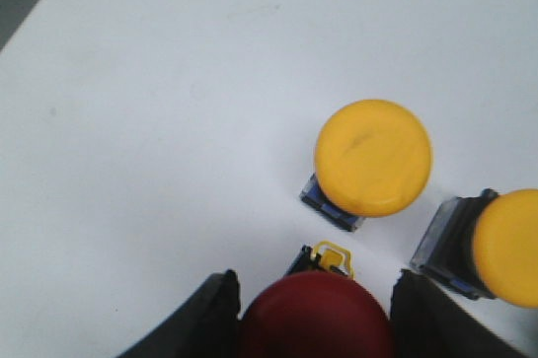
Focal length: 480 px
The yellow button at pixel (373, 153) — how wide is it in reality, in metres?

0.038 metres

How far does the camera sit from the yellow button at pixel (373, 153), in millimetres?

156 millimetres

